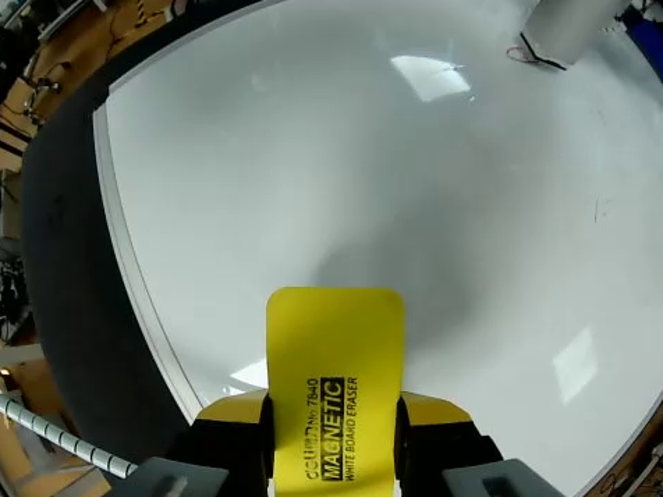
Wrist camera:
How far does the point at column 268, row 192 lie from the point of view of this shot? Tell me briefly. About 17.3 cm from the camera.
distance the point at column 268, row 192 and the point at column 144, row 471
Answer in a sentence. My estimate is 15.6 cm.
Give the depth of the point at column 212, row 240 relative to the camera. Tell me briefly. Estimated at 17.0 cm.
How far away from the viewer does the point at column 535, row 430 sit? Tell me briefly. Roughly 14.5 cm from the viewpoint.
Would you say the point at column 144, row 471 or the point at column 215, row 297 is farther from the camera? Answer in a sentence. It's the point at column 215, row 297.
dist the point at column 546, row 469 to the point at column 212, row 240? Tell me briefly. Roughly 31.2 cm.
What is the true 3D distance from the point at column 535, row 430 to the point at column 286, row 60? Tell me briefly. About 33.5 cm apart.
